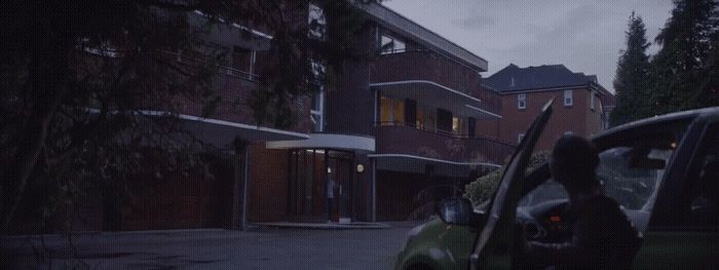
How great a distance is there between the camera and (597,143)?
3885 mm

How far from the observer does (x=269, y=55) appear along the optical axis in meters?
7.96

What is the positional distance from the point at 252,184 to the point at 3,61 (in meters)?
17.9

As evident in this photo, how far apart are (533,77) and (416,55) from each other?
95.7ft

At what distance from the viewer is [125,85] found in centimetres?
829

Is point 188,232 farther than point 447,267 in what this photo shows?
Yes

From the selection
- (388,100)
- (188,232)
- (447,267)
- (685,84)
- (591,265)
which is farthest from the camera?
(388,100)

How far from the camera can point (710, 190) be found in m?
3.14

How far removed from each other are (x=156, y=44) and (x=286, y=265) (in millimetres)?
5468

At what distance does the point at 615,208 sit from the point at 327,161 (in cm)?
2362

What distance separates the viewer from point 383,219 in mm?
31906

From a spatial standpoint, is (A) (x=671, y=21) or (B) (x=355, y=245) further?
(A) (x=671, y=21)

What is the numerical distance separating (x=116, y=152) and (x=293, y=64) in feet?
8.13

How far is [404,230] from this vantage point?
24891 mm

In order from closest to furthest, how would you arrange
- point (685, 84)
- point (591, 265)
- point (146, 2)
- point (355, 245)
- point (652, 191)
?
point (591, 265), point (652, 191), point (146, 2), point (355, 245), point (685, 84)

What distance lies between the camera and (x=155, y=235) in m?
19.3

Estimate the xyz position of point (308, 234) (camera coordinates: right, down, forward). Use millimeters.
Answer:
(-1346, 2638, 20922)

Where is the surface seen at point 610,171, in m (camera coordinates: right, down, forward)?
(1.26, 0.19, 3.95)

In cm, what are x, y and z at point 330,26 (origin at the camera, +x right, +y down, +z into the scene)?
(-27, -102, 742)

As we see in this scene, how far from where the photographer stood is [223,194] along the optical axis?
74.0 feet

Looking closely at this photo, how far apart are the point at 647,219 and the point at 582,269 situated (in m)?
0.71

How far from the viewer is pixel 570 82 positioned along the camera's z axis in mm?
51844

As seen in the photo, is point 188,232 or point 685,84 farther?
point 685,84
